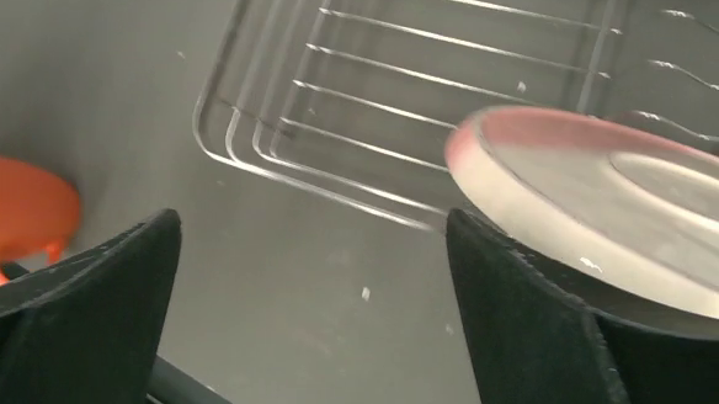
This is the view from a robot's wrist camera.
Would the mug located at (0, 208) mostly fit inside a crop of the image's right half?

No.

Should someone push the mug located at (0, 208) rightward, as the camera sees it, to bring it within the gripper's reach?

Yes.

